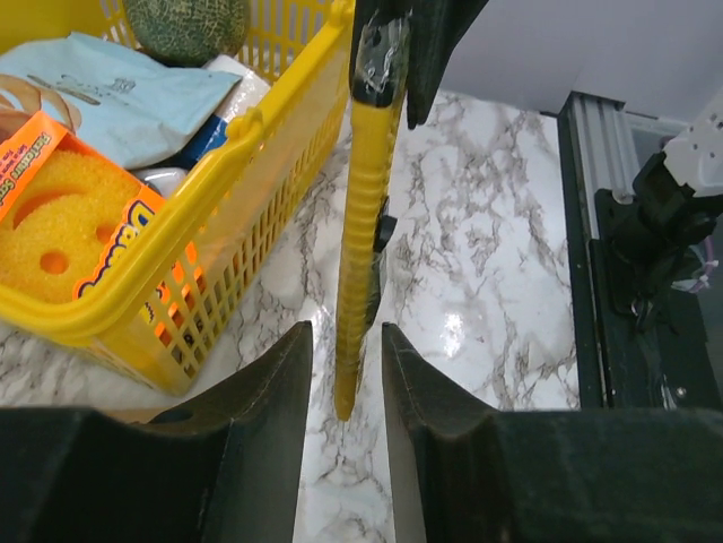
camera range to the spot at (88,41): 43.4 cm
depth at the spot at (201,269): 30.9 cm
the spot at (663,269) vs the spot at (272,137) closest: the spot at (272,137)
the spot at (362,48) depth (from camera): 10.5 cm
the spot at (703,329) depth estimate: 52.0 cm
